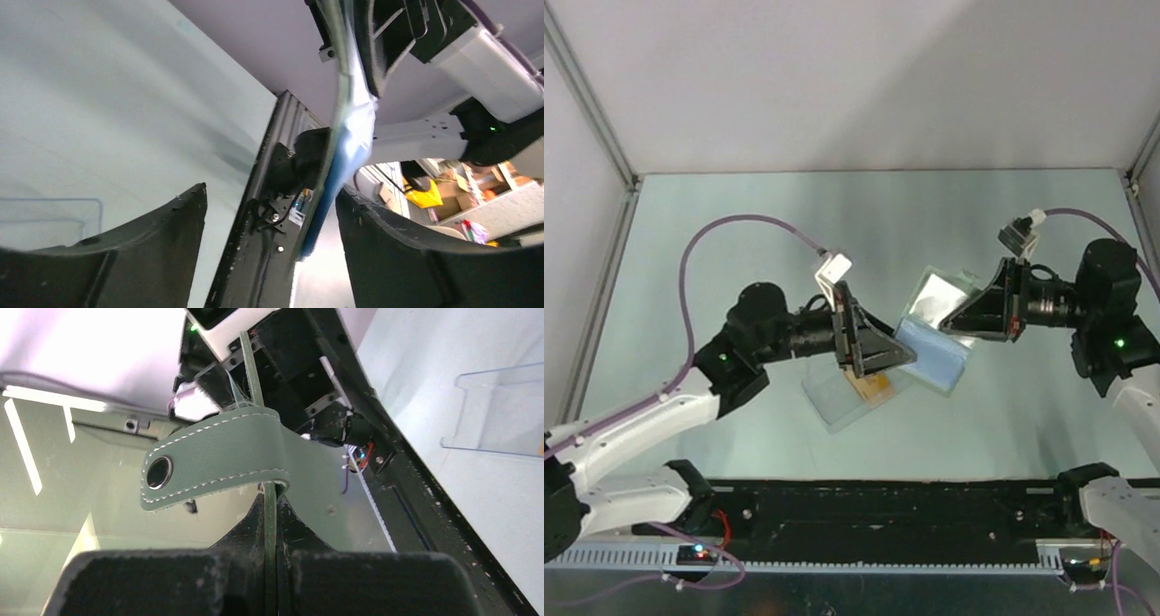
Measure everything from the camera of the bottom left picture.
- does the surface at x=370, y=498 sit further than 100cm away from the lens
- no
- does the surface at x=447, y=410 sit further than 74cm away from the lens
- no
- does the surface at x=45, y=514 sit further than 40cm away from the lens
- yes
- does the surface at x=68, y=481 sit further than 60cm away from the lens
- yes
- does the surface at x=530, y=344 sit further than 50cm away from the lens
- no
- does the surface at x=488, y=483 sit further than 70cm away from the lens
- no
